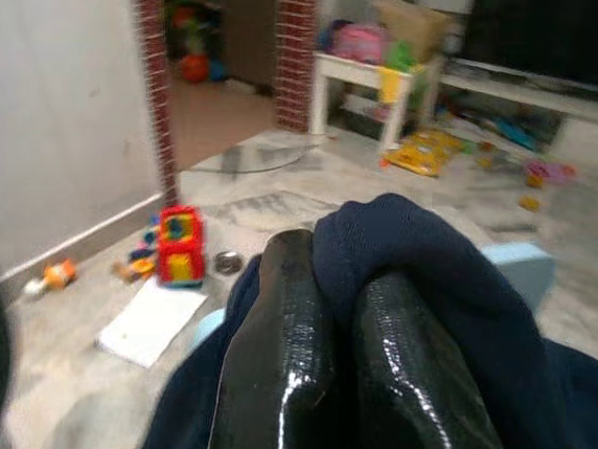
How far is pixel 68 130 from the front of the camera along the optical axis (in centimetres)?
106.8

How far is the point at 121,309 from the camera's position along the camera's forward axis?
1.109 m

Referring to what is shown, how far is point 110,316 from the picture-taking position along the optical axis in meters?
1.089

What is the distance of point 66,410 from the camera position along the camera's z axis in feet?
2.935

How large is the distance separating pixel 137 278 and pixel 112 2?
725 millimetres

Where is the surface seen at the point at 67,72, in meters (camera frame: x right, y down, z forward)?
(-0.562, -0.368, 1.012)

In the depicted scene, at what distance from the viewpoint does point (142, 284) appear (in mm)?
1184

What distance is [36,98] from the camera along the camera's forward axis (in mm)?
972

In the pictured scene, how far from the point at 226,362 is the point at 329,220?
1.35 inches

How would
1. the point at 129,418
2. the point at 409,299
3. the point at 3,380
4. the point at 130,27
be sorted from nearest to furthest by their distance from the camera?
the point at 409,299
the point at 3,380
the point at 129,418
the point at 130,27

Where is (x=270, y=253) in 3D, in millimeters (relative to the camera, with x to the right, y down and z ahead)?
(-6, 6, 81)

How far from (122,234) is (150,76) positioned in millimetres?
492

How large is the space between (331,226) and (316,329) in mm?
25

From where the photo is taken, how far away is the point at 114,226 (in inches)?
50.76

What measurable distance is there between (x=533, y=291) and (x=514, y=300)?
1.426 ft

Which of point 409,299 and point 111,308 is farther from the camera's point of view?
point 111,308

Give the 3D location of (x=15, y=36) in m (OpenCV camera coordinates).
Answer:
(-0.608, -0.403, 0.895)

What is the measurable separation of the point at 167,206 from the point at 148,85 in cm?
41.6

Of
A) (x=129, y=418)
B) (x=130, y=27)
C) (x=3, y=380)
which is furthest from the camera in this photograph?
(x=130, y=27)

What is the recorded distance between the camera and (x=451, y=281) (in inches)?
2.96

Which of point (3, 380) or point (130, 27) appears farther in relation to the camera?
point (130, 27)

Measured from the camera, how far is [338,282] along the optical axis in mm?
70

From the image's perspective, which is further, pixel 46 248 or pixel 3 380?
pixel 46 248
